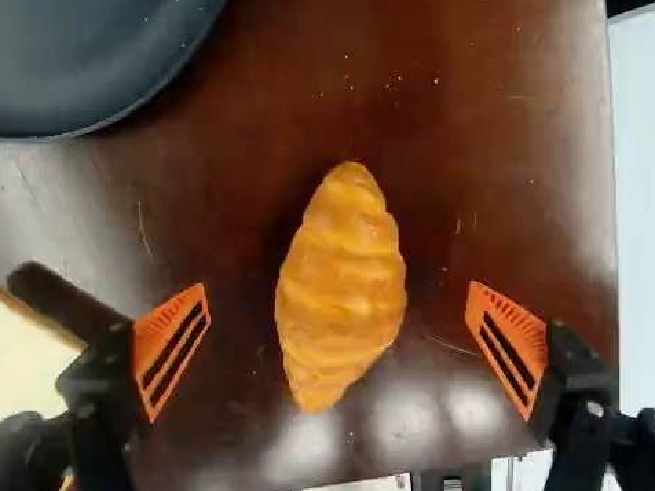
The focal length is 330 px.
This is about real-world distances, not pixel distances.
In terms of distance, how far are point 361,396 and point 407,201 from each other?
13.5cm

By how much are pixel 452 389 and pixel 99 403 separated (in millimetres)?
193

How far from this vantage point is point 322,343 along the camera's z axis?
15.7cm

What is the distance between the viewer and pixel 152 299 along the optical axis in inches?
8.26

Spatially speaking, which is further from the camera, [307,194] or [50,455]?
[307,194]

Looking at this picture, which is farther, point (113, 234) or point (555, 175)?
point (113, 234)

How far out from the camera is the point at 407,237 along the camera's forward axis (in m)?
0.184

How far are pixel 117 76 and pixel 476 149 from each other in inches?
7.29

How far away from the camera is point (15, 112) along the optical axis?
168 millimetres

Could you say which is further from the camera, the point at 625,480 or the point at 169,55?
the point at 169,55

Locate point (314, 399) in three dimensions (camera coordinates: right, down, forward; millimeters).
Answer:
(-7, 86, 188)

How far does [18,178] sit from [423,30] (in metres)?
0.237

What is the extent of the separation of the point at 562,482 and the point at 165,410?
0.785 feet

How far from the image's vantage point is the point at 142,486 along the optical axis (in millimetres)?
267

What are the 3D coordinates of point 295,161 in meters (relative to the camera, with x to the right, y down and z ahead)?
(-0.017, -0.045, 0.174)

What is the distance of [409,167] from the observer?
171 mm

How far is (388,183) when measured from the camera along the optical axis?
0.174 m

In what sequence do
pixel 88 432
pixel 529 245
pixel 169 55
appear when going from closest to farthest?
pixel 88 432 → pixel 169 55 → pixel 529 245

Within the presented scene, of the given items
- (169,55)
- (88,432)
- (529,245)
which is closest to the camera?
(88,432)

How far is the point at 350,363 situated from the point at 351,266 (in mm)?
51

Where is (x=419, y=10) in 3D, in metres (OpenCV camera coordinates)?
(0.043, -0.111, 0.145)

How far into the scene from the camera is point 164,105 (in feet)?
0.555

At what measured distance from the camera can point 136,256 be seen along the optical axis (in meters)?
0.200
